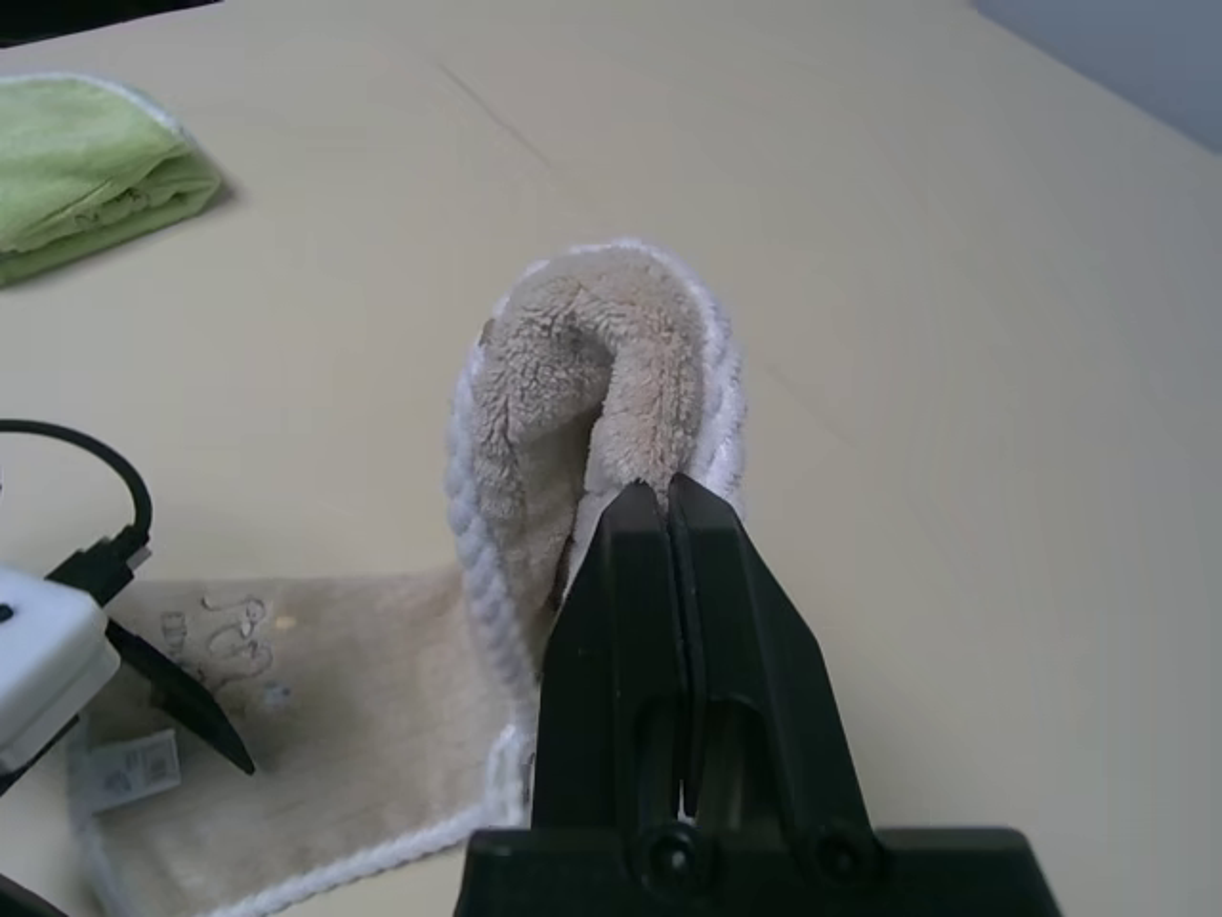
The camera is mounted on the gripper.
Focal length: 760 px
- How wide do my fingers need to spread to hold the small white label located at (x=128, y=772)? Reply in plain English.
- Width-wise, the small white label located at (x=128, y=772) comes in at 0.8 inches.
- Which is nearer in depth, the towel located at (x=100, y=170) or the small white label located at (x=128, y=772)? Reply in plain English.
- In the depth comparison of the towel located at (x=100, y=170) and the small white label located at (x=128, y=772), the closer one is the small white label.
